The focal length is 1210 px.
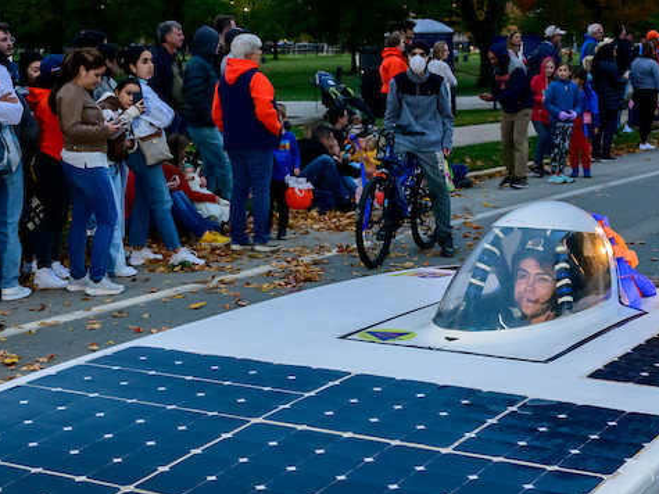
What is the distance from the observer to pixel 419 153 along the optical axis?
11.0 metres

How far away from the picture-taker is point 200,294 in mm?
9815

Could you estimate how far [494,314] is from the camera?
17.0 feet

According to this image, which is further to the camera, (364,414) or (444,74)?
(444,74)

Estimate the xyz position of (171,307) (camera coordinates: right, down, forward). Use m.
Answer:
(-1.20, 0.47, 9.36)

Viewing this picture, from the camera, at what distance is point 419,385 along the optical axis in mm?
4381

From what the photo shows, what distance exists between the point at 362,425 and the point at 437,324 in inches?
53.7

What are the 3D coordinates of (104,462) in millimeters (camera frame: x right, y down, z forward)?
(-689, 667, 3778)

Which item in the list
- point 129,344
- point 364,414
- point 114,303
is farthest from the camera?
point 114,303

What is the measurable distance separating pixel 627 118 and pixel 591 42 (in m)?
3.11

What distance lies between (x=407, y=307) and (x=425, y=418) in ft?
5.37

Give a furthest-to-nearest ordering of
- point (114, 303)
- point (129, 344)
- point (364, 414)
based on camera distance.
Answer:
point (114, 303), point (129, 344), point (364, 414)

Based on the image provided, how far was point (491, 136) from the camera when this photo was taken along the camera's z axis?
24.5 m

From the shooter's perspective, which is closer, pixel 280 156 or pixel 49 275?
pixel 49 275

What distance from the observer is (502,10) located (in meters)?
56.2

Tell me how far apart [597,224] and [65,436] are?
270cm

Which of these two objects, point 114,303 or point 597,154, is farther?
point 597,154

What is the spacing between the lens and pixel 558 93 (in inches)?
681

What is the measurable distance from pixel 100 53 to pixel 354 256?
3002 mm

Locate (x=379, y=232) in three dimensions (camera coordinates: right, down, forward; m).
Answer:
(0.46, -0.13, 11.02)

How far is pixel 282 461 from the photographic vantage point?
12.1 ft

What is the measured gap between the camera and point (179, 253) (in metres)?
11.3

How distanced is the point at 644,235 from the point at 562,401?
8.21 metres
